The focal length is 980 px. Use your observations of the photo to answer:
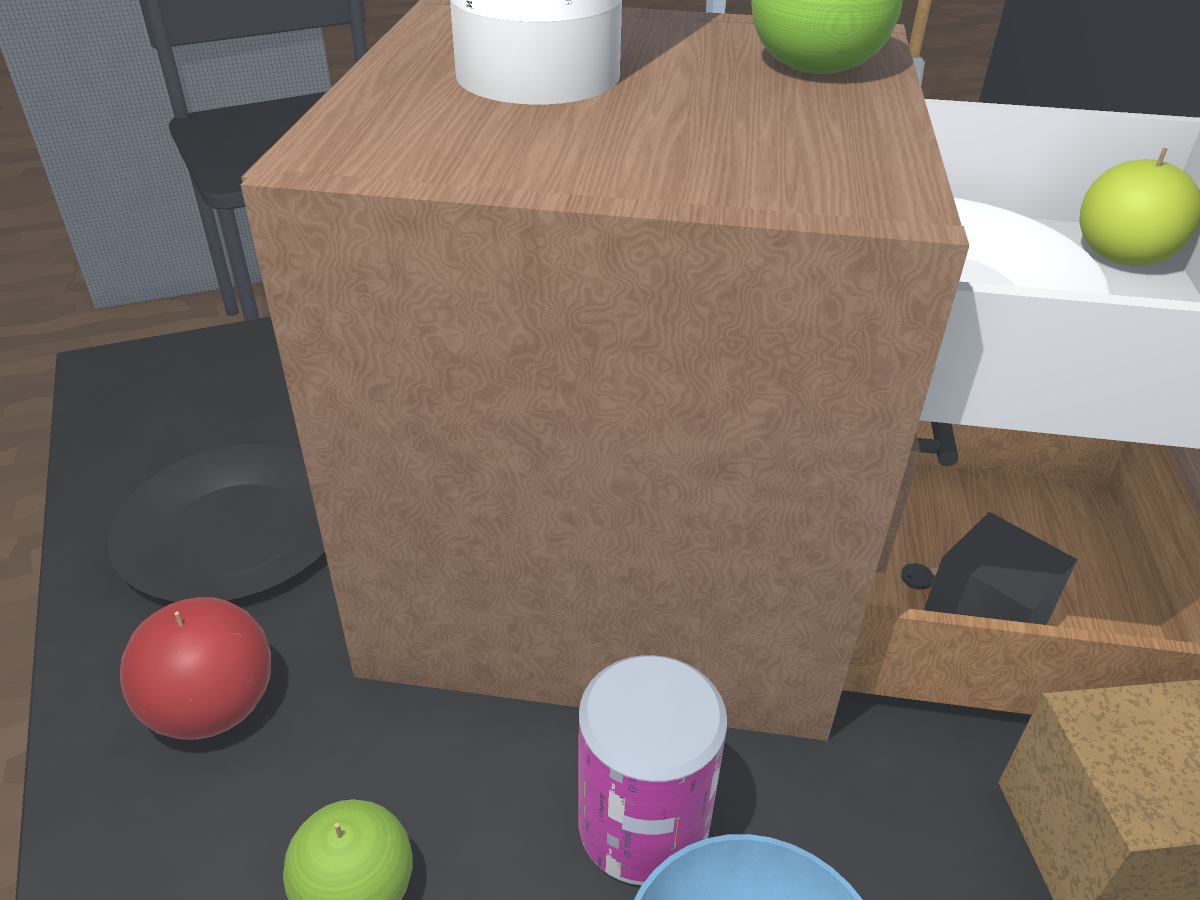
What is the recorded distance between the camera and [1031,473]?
2.517 ft

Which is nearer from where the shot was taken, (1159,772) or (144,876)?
(1159,772)

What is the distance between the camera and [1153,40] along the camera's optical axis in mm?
903

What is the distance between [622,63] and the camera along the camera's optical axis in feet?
1.790

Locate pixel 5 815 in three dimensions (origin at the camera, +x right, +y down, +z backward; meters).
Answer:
(-0.791, 0.486, -1.307)

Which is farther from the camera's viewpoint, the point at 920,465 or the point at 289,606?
the point at 920,465

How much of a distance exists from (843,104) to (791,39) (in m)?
0.043

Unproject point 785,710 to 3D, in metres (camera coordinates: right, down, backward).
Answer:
(0.112, 0.157, -0.591)

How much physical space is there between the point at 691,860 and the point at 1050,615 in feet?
0.995

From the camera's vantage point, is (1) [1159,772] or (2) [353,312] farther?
(1) [1159,772]

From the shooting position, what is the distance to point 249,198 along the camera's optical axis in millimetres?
422

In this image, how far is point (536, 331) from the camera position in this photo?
444 millimetres

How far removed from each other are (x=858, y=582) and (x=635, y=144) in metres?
0.249

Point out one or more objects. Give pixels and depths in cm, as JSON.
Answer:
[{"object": "can", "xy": [647, 763], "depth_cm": 46.6}, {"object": "block", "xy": [1000, 575], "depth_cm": 60.4}]

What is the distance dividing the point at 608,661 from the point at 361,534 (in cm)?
16.4

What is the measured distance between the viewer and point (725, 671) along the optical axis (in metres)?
0.576

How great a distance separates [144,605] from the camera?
678 mm

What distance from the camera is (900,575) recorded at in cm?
68.5
